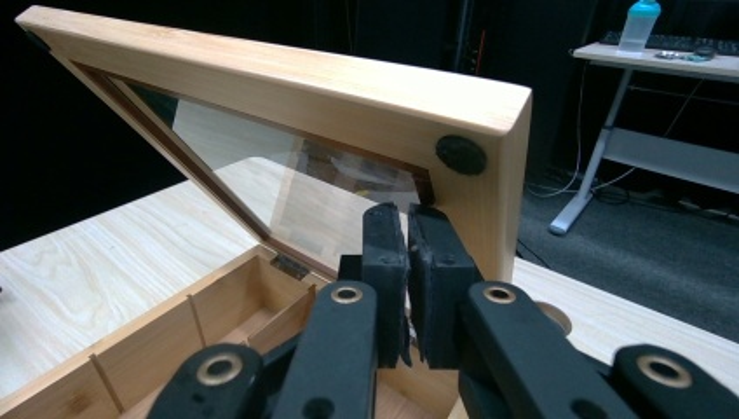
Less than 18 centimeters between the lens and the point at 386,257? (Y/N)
Y
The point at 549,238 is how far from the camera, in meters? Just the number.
1.620
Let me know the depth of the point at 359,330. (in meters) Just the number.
0.061
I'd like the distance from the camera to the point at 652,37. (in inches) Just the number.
57.0
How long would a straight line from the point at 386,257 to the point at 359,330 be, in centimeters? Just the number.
2.1
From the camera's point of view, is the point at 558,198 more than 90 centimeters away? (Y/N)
Y
